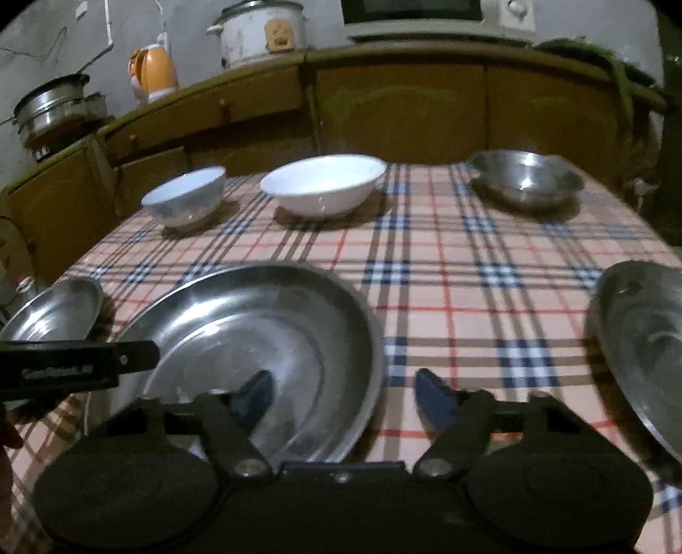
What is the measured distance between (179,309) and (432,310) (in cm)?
20.8

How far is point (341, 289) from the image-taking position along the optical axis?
221 millimetres

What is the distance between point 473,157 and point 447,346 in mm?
329

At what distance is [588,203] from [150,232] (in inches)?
27.00

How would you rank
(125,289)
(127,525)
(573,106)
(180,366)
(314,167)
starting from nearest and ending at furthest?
(127,525)
(180,366)
(125,289)
(314,167)
(573,106)

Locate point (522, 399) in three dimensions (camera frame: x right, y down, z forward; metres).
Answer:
(0.105, 0.058, 0.158)

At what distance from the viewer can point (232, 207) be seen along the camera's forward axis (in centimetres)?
45.7

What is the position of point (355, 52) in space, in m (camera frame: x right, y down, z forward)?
(0.026, -0.522, 0.523)

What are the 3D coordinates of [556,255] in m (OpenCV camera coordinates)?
(0.217, -0.044, 0.268)

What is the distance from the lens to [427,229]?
332mm

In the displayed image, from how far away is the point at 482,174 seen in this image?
0.353 m

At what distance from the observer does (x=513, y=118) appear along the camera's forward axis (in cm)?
53.3

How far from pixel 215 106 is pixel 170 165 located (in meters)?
0.251

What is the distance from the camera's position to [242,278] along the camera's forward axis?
0.259 metres

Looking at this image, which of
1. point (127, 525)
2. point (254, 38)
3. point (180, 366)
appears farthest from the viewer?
point (254, 38)

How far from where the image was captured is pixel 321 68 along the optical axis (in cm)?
56.3

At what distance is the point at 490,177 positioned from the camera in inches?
13.56

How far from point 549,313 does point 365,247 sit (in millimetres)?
184

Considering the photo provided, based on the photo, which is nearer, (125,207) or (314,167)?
(314,167)

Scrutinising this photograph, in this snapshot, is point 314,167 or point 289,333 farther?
point 314,167

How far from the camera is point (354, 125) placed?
63.5 centimetres

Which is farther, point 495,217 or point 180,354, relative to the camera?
point 495,217

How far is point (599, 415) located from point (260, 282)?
267mm
